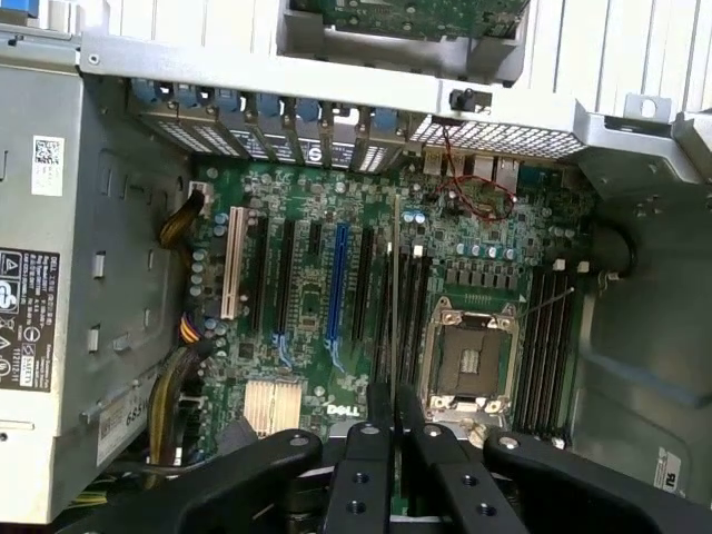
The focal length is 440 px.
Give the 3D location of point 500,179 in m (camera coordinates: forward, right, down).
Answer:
(0.327, 0.109, -0.069)

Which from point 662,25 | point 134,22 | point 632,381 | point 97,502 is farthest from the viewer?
point 662,25

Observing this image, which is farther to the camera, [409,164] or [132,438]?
[409,164]

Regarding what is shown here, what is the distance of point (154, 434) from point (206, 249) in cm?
14.0

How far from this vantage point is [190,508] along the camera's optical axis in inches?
3.02

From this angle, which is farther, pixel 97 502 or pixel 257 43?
pixel 257 43

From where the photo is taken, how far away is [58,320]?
20.0cm

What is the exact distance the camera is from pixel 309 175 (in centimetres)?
34.9

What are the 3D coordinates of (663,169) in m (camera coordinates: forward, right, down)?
(0.235, 0.168, -0.056)

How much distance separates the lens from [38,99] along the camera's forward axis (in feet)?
0.629

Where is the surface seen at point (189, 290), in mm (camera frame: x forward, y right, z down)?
(346, -131, 15)

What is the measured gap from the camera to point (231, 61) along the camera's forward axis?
0.192 m

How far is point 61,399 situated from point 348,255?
214mm

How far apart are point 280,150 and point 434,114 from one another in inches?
5.29

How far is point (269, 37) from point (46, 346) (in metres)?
0.286

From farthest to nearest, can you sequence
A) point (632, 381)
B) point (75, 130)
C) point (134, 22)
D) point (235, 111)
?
point (134, 22), point (632, 381), point (235, 111), point (75, 130)

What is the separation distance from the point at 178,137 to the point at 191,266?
0.335 ft

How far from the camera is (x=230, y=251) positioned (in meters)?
0.337

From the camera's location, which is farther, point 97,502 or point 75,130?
point 97,502

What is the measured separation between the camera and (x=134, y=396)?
0.289 meters

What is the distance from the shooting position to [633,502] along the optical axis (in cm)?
7.8

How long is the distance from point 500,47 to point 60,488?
0.400 metres

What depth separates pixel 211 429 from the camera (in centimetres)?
35.4
